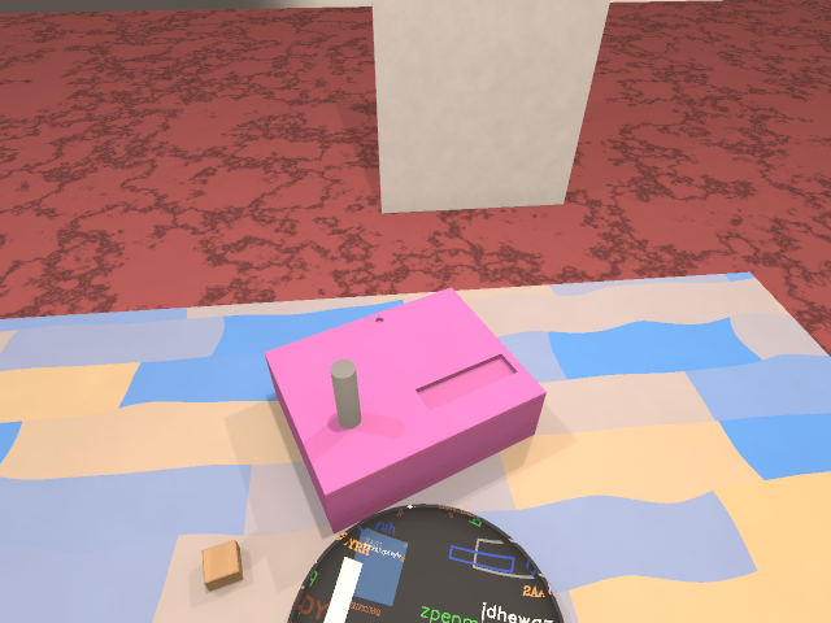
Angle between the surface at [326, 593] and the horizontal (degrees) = 22
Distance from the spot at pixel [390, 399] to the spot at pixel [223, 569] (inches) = 6
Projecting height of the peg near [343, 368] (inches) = 2
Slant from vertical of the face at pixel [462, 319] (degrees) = 90
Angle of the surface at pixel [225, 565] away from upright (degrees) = 90
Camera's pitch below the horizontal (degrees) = 43
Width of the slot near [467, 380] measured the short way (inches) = 1
